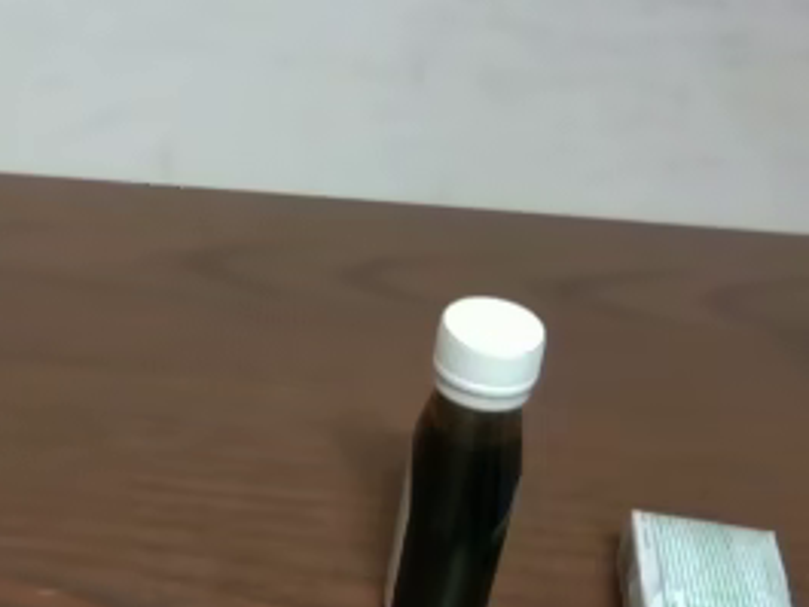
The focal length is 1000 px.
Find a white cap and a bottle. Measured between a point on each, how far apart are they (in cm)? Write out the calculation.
White cap: pixel (493, 330), depth ≈ 27.1 cm
Bottle: pixel (465, 459), depth ≈ 28.1 cm
Gap in the image plane ≈ 3.7 cm
Depth gap = 28.1 - 27.1 = 1.0 cm
Straight-line distance = √(gap in the image plane² + depth gap²) = √(3.7² + 1.0²) = 3.8 cm
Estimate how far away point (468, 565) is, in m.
0.296
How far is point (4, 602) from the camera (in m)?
0.317
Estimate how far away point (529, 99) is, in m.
0.584
